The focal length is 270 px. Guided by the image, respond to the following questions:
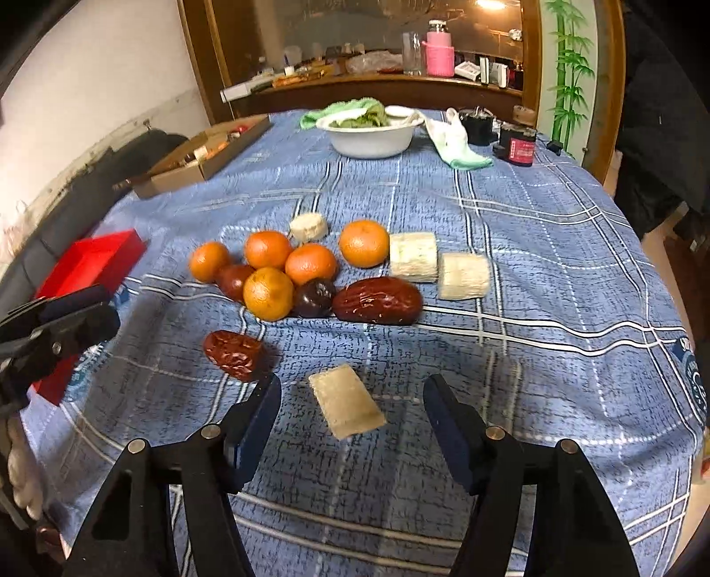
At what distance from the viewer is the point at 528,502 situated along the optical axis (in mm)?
81

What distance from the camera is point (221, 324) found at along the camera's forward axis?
18.3 centimetres

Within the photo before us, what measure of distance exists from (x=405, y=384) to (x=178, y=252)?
0.810ft

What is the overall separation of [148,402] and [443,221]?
0.905 feet

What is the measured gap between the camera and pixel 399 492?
0.10 metres

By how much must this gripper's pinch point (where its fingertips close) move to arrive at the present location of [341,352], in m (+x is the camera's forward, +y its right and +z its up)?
(0.030, -0.007, 0.009)

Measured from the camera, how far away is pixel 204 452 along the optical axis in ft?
0.20

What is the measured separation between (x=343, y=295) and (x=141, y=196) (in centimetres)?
52.7

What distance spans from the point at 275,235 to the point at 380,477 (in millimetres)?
165

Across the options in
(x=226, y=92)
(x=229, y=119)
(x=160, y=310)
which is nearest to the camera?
(x=160, y=310)

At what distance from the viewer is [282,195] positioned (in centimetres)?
28.9

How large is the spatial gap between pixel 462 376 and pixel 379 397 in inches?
1.84

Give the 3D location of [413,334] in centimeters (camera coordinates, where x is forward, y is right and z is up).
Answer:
(15.4, 3.6, -1.6)

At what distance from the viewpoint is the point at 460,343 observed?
149mm

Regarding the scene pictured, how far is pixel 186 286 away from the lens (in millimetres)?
216

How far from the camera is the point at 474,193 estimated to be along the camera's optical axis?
0.26 m

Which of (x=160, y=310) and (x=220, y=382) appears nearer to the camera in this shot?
(x=220, y=382)

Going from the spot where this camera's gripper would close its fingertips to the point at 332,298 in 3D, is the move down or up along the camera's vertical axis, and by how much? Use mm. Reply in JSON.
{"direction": "up", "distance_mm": 41}

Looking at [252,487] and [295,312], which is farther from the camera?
[295,312]

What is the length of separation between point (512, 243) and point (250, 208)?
0.895 feet

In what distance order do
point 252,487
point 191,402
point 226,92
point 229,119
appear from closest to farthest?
1. point 252,487
2. point 191,402
3. point 226,92
4. point 229,119

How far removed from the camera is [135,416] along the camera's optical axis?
13.8 cm

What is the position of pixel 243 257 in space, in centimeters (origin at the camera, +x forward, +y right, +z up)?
(22.9, -9.7, 4.4)

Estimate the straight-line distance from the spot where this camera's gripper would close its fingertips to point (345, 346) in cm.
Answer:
3.4

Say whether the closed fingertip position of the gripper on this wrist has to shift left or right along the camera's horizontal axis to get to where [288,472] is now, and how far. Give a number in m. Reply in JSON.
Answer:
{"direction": "left", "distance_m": 0.033}

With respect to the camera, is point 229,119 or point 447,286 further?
point 229,119

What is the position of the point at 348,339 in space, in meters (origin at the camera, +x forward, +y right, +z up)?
(0.163, -0.002, -0.020)
